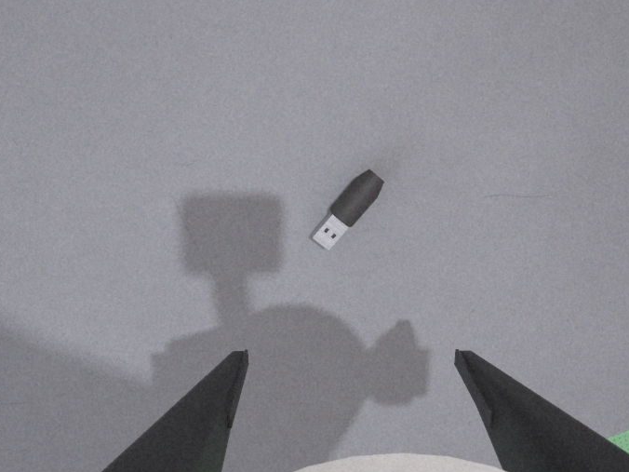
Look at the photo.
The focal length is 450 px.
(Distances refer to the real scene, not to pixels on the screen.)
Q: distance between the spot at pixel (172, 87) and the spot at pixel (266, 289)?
It's about 8.4 cm.
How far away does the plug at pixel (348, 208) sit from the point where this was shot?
Approximately 16.4 cm.
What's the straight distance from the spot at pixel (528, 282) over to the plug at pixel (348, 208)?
About 8.7 cm apart.
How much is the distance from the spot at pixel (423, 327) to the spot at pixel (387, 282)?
Just about 2.7 cm.
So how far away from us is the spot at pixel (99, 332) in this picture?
It's 18.6 cm away.
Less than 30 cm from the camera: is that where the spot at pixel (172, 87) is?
yes
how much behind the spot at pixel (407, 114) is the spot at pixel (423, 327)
Roughly 2.6 cm farther from the camera.
